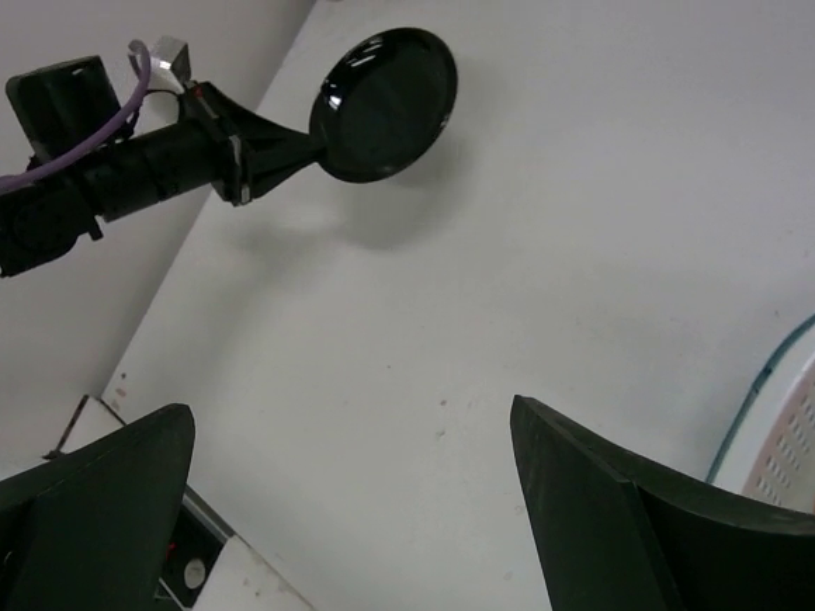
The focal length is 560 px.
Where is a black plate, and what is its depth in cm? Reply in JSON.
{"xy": [382, 108], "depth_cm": 51.7}
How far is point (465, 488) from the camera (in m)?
0.428
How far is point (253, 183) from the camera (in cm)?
50.5
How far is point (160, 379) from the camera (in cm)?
72.8
